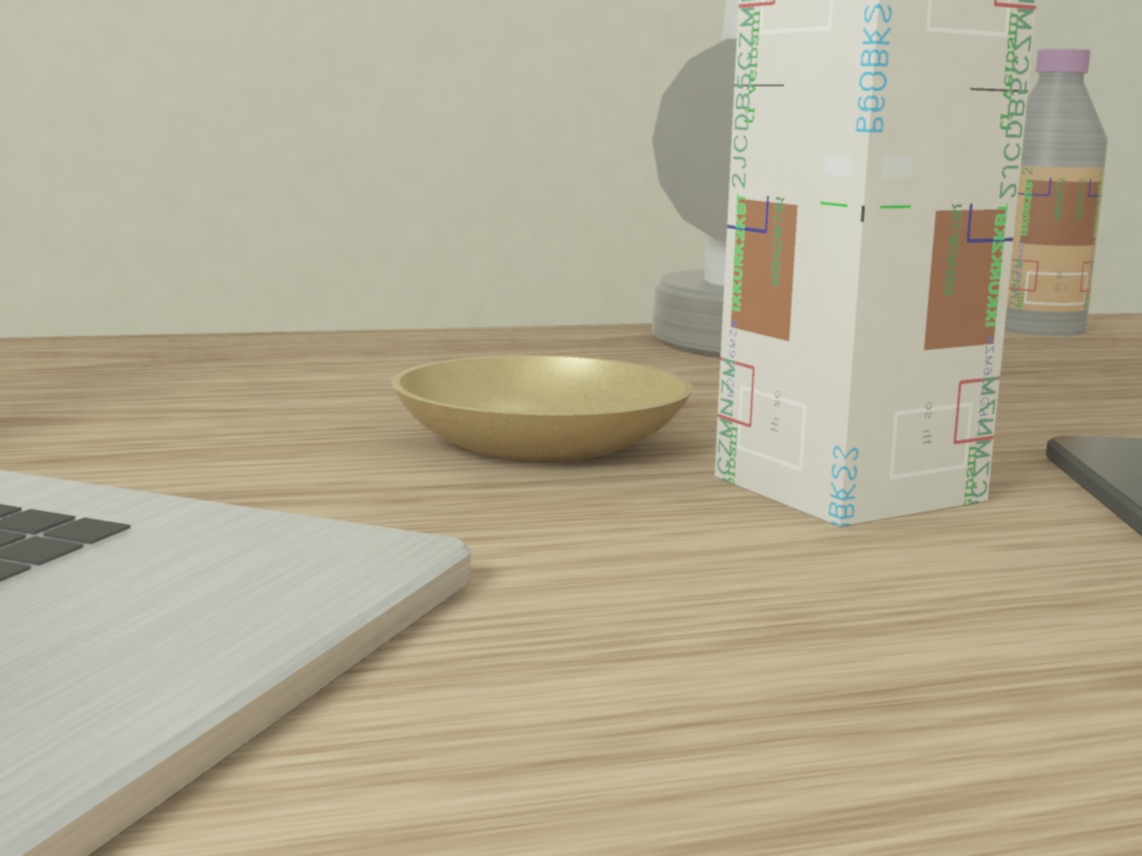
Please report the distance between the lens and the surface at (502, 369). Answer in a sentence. Measured from the camera, the surface at (502, 369) is 56.7 cm away.
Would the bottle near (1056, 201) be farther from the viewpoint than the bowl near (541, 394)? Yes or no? yes
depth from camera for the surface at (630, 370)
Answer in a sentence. Seen from the camera, the surface at (630, 370) lies at a depth of 55.8 cm.
